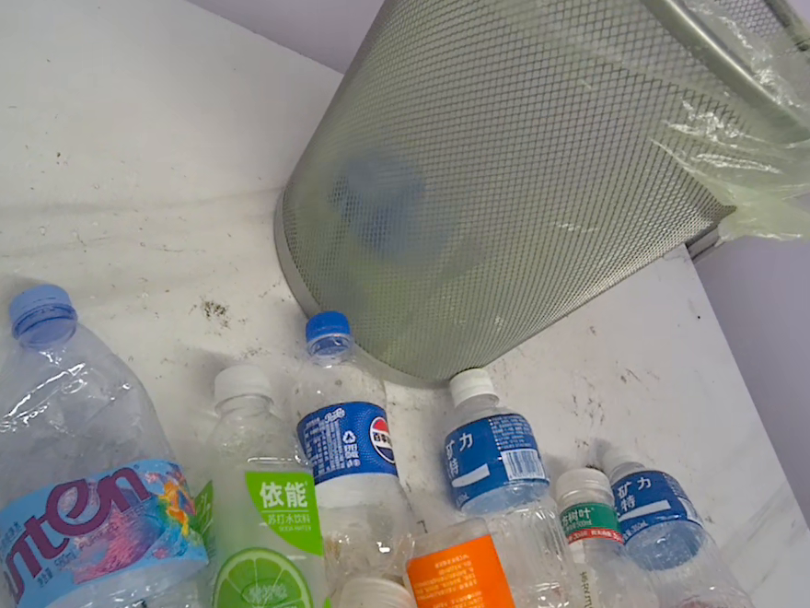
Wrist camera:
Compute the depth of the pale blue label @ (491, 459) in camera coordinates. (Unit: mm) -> About 413 mm.
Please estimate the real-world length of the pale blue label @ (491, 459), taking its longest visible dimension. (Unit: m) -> About 0.064 m.
